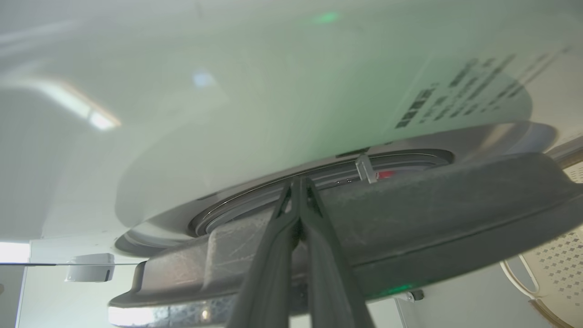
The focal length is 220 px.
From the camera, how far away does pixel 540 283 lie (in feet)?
1.102

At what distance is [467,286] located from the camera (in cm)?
61.0

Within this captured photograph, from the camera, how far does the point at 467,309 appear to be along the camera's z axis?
0.622 metres

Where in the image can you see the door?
[432, 205]

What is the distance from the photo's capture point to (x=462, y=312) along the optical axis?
0.645 m

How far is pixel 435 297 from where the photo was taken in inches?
30.11

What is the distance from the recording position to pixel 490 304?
0.540 meters
